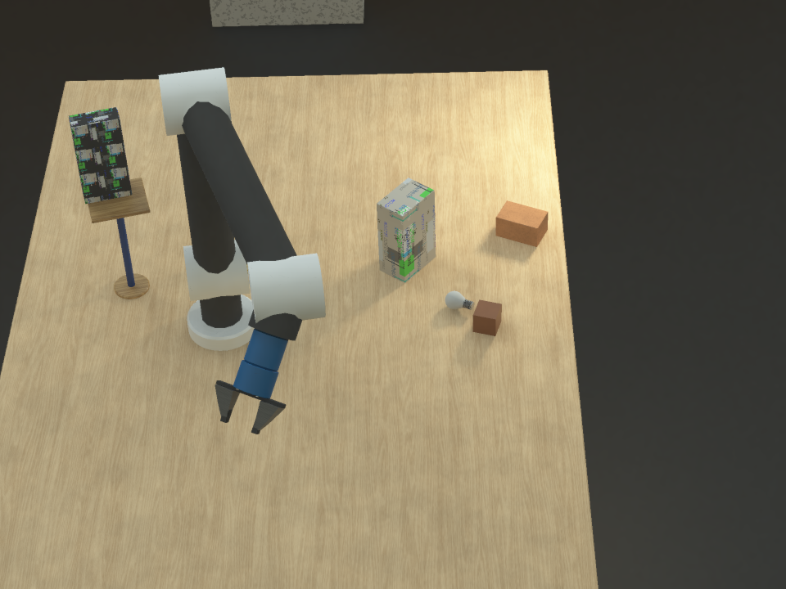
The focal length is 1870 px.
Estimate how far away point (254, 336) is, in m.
2.855
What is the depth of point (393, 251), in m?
3.504
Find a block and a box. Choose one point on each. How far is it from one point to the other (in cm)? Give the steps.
Block: at (487, 317), depth ≈ 339.9 cm
Box: at (406, 230), depth ≈ 345.6 cm
Gap across the image ≈ 21.8 cm
Depth gap = 345.6 − 339.9 = 5.7 cm
Distance = √(gap across the image² + depth gap²) = √(21.8² + 5.7²) = 22.5 cm
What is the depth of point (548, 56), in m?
5.197
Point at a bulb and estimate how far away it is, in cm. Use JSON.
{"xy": [458, 301], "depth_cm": 345.8}
